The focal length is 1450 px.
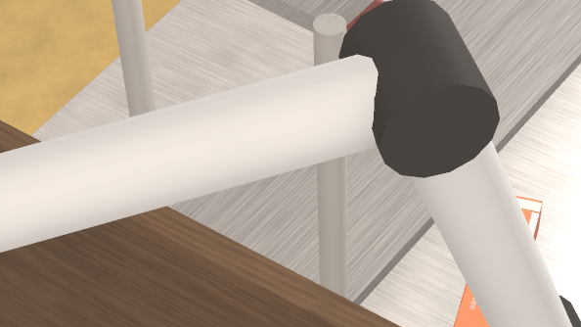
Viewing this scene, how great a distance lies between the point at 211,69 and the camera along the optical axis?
4.528 feet

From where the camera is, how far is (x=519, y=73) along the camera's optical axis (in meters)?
1.34

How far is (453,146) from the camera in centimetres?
69.3

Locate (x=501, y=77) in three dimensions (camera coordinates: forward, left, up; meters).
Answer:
(1.339, -0.196, 0.080)

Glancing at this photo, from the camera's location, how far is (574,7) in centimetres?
140.4

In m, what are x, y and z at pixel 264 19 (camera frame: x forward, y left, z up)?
(1.427, 0.026, 0.142)

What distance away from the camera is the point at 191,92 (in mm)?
1359

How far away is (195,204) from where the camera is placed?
124.3 centimetres

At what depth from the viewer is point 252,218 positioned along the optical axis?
1229mm

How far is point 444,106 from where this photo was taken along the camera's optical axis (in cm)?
67.1

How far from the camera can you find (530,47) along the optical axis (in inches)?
53.79

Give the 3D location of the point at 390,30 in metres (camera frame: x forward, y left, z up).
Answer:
(0.692, -0.048, 0.063)
